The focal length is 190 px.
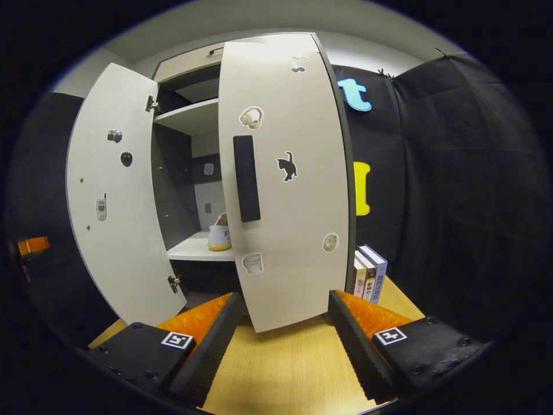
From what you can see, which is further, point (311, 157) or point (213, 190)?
point (213, 190)

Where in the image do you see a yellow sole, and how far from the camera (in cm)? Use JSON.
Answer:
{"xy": [219, 248], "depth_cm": 44.8}

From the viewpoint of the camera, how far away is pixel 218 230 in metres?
0.452

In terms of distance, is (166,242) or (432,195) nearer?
(166,242)

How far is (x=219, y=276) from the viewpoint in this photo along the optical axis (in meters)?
0.638

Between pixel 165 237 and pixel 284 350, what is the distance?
0.511m

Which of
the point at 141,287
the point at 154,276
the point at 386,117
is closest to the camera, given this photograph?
the point at 141,287

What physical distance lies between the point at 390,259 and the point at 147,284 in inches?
46.73

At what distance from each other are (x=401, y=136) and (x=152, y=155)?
1.183 meters

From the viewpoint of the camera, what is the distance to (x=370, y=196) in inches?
33.36

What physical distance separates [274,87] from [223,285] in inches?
26.85

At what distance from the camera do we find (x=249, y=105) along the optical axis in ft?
0.989

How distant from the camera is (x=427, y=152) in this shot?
66.8 centimetres

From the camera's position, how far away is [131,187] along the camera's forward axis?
328mm

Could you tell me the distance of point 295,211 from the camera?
1.166 ft

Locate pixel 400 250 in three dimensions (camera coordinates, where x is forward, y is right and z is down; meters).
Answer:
(0.904, 0.754, 0.291)

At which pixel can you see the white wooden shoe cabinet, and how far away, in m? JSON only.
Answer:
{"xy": [196, 118], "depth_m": 0.475}

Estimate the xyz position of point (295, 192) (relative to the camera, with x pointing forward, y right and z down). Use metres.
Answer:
(0.351, 0.036, -0.033)

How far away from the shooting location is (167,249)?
45.2cm
